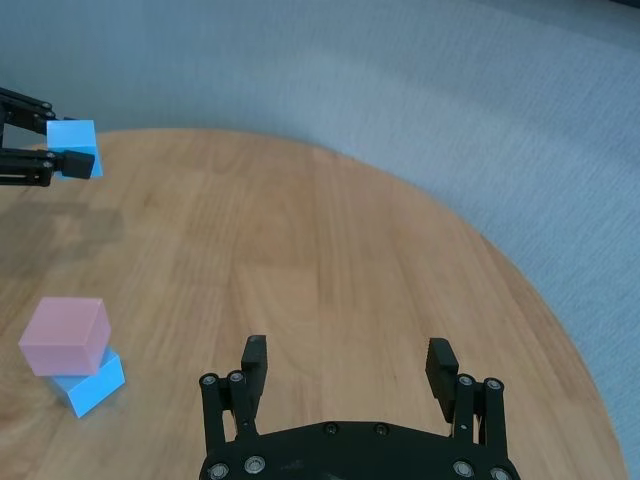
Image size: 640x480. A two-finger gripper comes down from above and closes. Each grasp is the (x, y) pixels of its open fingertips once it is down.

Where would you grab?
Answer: [[9, 387], [136, 338]]

